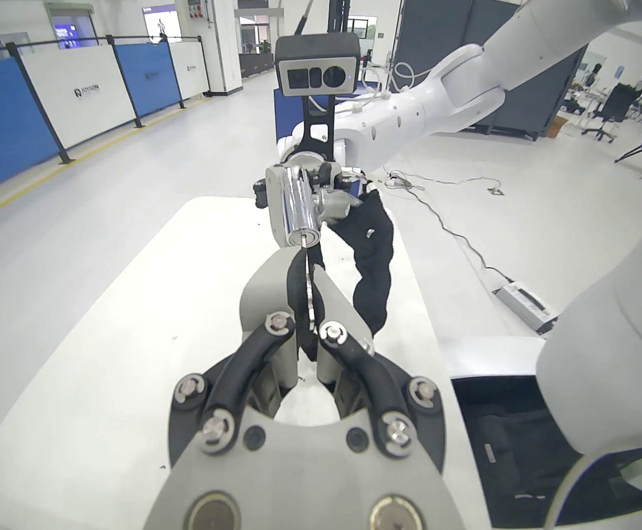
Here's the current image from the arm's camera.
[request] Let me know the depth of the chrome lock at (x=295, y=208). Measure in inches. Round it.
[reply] 6 inches
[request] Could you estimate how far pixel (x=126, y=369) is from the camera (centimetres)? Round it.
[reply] 32 centimetres
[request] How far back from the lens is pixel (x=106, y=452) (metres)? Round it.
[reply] 0.24 metres
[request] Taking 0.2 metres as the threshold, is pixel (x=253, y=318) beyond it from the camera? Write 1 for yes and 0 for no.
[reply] 0
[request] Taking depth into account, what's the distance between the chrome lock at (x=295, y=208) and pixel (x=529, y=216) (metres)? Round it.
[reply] 2.55 metres
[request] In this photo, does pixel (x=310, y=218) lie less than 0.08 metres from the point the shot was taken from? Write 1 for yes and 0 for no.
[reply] 0
